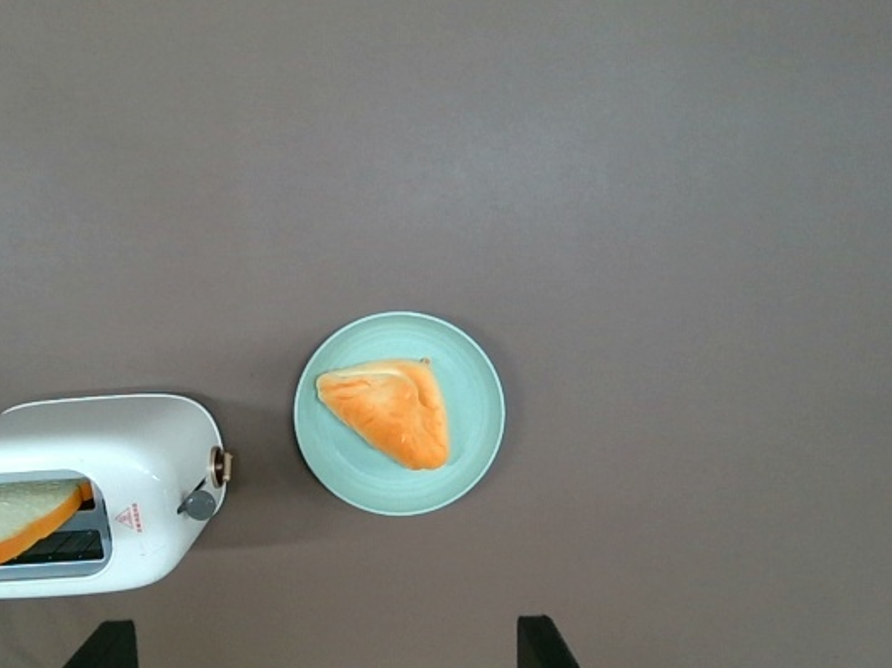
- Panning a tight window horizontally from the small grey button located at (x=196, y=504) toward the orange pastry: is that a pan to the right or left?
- Right.
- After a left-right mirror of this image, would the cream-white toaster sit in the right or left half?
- Right.
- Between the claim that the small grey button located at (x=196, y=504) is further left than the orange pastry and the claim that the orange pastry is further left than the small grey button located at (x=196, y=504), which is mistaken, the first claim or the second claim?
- The second claim.
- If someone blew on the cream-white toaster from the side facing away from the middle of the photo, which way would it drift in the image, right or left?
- Right.
